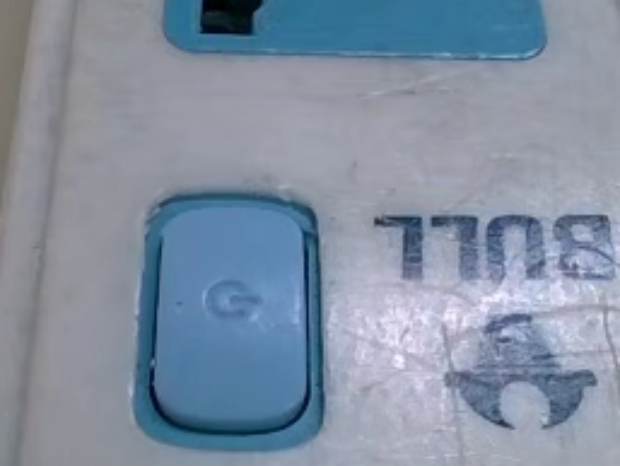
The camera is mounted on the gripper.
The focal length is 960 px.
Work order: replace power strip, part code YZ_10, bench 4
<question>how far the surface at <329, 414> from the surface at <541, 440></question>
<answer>0.6in.</answer>
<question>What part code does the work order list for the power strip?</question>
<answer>The part code listed is YZ_10.</answer>
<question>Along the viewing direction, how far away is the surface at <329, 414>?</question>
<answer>2.6in.</answer>
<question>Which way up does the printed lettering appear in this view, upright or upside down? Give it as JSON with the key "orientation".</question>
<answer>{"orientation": "upside down"}</answer>
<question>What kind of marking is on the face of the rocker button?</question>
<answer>It has a curved mark that looks like a letter G.</answer>
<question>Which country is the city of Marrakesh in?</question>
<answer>Morocco</answer>
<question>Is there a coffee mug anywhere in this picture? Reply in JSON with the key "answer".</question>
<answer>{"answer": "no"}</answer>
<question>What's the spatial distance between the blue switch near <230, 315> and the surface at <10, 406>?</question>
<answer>0.7in.</answer>
